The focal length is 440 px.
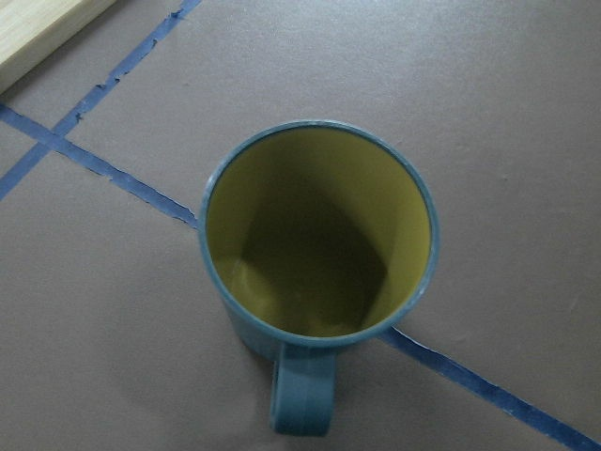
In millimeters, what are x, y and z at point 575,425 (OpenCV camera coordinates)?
(139, 100, 221)

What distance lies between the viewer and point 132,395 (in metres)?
0.208

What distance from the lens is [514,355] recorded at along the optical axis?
0.764 feet

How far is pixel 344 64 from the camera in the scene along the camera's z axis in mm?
308

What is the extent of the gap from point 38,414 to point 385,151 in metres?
0.195

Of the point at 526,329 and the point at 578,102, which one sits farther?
the point at 578,102

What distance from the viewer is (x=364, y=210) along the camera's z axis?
202 mm

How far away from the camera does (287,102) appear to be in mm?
290

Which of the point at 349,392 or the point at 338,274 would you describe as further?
the point at 338,274

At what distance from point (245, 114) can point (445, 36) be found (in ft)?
0.553

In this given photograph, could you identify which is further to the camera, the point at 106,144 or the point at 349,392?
the point at 106,144

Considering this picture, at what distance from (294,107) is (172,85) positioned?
0.081 metres

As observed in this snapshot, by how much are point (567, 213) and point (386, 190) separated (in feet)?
0.532

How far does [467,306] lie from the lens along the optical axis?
0.242 m

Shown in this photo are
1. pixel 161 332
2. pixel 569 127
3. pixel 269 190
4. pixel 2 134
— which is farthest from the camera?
pixel 569 127

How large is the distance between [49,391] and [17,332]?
0.113ft

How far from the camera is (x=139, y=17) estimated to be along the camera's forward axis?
12.12 inches

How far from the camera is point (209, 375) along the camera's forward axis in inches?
8.46

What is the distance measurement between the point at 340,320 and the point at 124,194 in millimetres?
141

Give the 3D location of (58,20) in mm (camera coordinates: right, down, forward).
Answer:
(-156, -134, 280)

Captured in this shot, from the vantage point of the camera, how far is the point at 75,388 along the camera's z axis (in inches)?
8.14

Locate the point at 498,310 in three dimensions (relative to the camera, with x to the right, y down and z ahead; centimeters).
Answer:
(11.0, 4.6, 24.3)

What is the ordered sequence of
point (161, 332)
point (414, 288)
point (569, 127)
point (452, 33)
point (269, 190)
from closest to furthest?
point (414, 288) → point (269, 190) → point (161, 332) → point (569, 127) → point (452, 33)
